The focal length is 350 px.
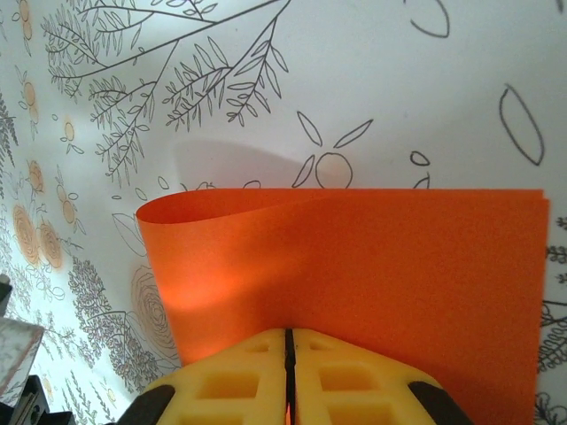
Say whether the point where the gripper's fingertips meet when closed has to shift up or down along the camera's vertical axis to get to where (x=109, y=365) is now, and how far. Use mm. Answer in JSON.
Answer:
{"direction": "down", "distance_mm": 45}

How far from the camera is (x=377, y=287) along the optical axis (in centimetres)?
7.6

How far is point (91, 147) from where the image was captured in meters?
0.141

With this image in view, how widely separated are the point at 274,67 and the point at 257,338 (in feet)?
0.208

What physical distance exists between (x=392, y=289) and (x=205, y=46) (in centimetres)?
7.7

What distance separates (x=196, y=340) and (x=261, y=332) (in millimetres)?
36

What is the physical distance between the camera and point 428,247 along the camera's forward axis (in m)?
0.068

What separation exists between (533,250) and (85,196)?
0.540 ft

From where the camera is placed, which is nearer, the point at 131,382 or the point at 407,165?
the point at 407,165

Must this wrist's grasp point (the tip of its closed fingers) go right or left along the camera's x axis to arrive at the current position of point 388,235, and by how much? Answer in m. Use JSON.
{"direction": "right", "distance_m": 0.020}

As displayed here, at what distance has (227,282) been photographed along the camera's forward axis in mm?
95

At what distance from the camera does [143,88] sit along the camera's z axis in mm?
112

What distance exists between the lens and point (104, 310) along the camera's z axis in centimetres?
16.9

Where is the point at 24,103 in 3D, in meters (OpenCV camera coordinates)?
(-0.135, -0.056, 0.176)

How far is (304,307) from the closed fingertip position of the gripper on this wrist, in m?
0.014

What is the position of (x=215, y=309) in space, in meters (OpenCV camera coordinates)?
(-0.020, 0.028, 0.100)

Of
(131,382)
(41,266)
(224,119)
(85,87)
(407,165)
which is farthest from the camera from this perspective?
(41,266)

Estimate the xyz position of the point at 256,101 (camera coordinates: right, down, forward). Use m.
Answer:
(-0.007, -0.027, 0.085)

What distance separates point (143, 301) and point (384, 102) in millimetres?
123

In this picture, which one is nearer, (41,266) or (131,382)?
(131,382)

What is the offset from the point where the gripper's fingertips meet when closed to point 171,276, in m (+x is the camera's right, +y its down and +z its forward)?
(-0.037, -0.016, 0.014)

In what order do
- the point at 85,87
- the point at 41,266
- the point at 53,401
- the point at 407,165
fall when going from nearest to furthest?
the point at 407,165
the point at 85,87
the point at 41,266
the point at 53,401

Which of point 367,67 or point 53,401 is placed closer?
point 367,67

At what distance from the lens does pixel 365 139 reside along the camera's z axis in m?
0.070

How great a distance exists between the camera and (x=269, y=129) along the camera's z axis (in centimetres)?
8.4

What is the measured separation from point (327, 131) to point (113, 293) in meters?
0.133

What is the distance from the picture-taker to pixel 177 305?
11.0 cm
